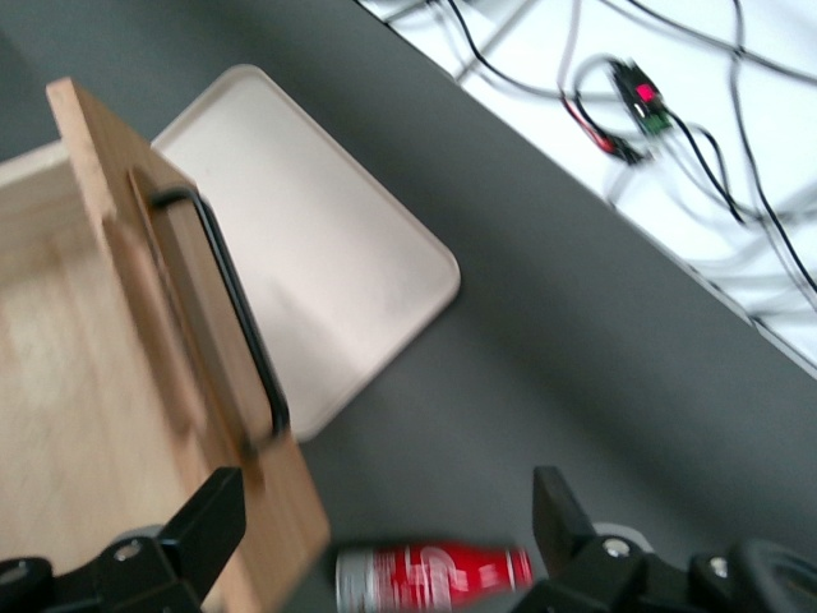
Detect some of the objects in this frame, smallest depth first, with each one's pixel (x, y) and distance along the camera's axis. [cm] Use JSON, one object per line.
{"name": "wooden drawer", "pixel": [129, 376], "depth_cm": 31.5}
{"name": "red soda can", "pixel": [442, 575], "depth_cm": 46.3}
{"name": "beige rectangular tray", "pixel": [337, 276], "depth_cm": 55.7}

